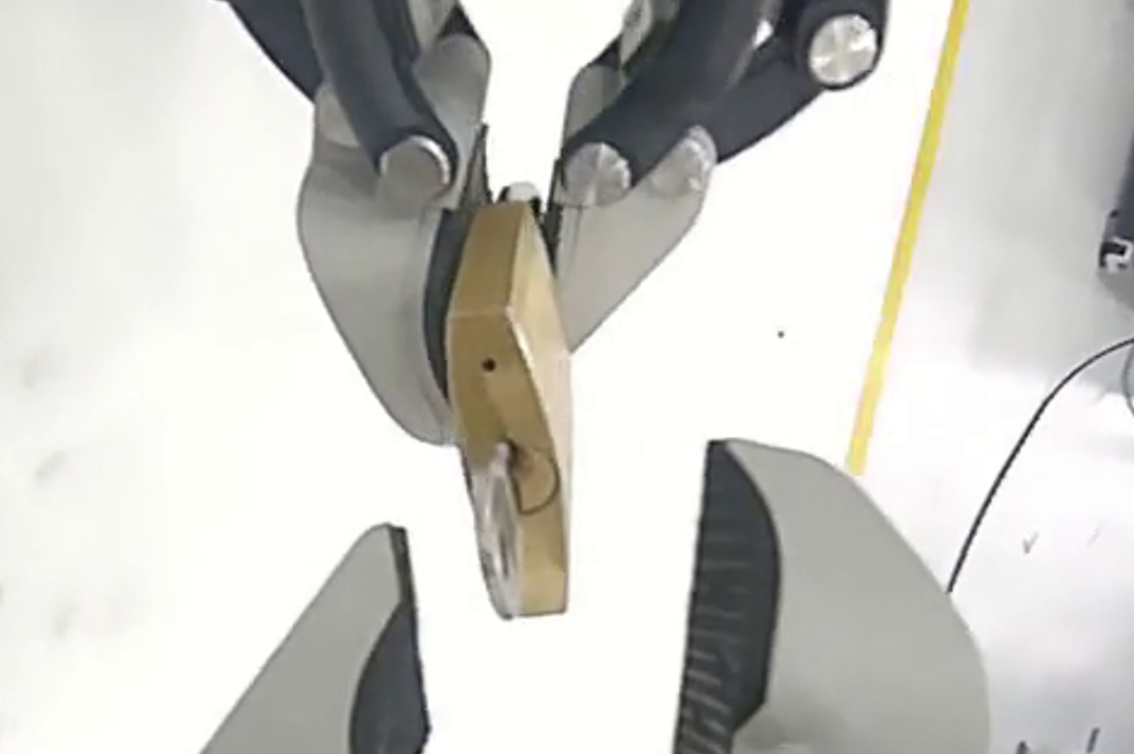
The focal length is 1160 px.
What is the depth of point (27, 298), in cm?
23.0
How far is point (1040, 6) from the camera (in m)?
2.277
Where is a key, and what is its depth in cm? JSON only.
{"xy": [496, 530], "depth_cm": 14.8}
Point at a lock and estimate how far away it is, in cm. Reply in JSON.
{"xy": [511, 329], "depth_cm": 13.5}
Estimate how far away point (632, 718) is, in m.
0.440
